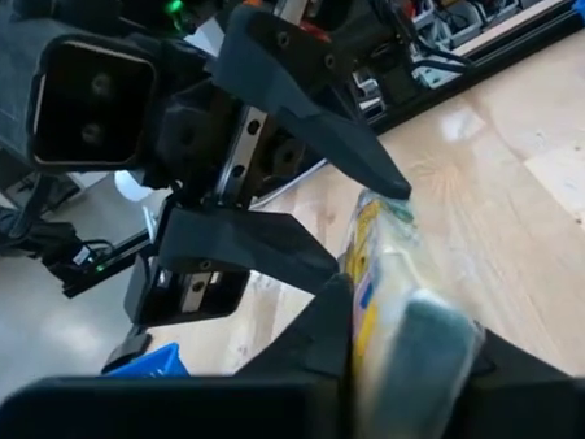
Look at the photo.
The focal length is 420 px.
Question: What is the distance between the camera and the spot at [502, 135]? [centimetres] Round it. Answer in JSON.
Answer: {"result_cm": 39}

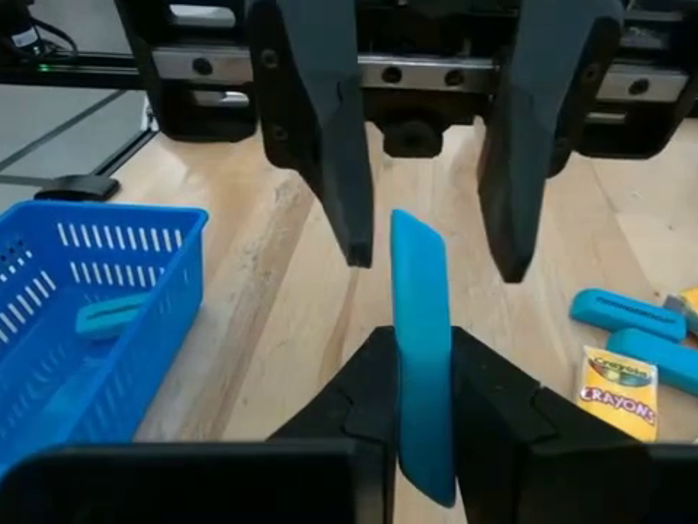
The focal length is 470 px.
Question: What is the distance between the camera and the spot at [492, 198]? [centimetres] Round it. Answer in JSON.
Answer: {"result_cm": 13}

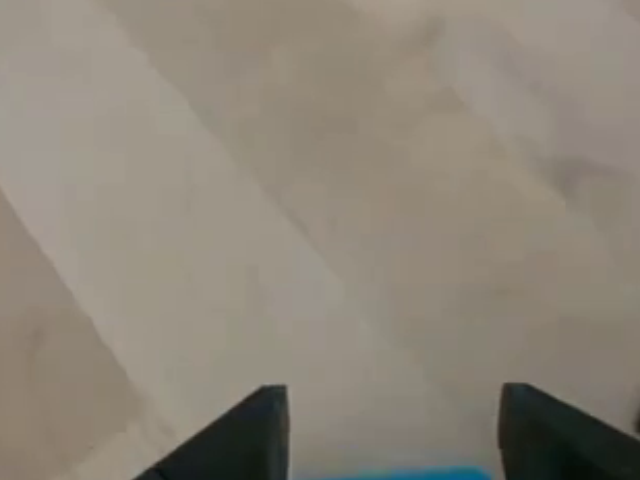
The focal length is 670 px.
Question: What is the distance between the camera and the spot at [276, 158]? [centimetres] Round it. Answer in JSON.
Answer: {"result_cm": 16}

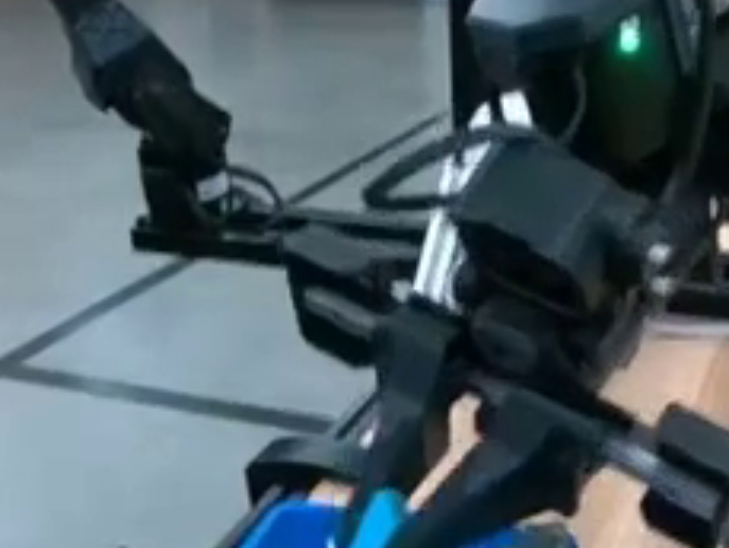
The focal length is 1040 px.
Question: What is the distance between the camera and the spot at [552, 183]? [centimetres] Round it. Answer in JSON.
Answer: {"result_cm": 32}

